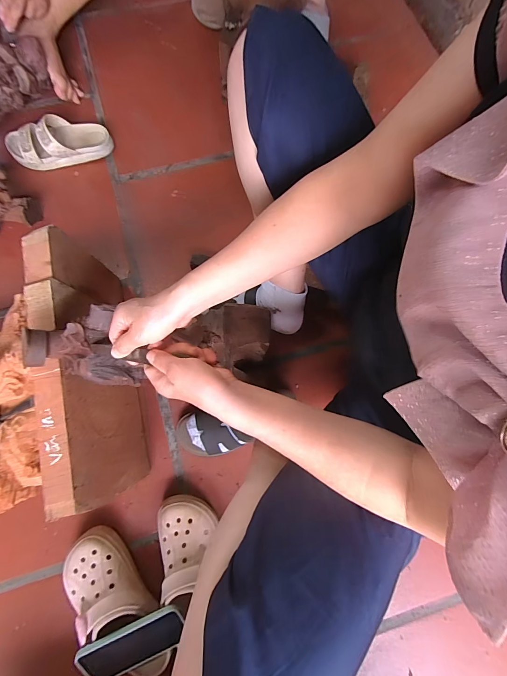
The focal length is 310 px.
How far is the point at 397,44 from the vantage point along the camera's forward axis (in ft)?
2.69

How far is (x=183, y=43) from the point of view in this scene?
0.82 meters

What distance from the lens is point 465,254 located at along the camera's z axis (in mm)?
151

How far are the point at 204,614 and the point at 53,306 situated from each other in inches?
15.91

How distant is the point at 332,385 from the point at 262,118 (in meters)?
0.48

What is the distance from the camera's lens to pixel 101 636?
1.518 feet

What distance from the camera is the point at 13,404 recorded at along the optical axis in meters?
0.47

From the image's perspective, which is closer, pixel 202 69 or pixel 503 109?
pixel 503 109

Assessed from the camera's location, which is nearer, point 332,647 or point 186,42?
point 332,647

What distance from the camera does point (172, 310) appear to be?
0.35m

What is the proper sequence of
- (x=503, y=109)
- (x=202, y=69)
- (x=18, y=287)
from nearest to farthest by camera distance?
(x=503, y=109)
(x=18, y=287)
(x=202, y=69)

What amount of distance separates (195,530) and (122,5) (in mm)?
1320

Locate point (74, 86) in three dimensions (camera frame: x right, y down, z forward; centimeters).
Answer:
(-43.9, -61.8, 75.3)

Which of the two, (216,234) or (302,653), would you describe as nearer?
(302,653)

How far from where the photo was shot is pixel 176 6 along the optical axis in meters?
0.84

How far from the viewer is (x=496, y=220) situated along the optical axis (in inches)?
5.68

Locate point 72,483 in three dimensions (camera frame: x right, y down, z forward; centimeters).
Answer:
(-22.5, 18.1, 38.0)

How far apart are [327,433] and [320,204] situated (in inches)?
8.96

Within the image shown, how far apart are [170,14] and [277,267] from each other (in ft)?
3.21

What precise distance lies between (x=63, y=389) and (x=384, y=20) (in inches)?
48.39

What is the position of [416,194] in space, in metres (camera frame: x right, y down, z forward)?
(0.106, -0.093, 0.199)

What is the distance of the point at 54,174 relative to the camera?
72.5cm

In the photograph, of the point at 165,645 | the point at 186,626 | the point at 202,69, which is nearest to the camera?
the point at 186,626
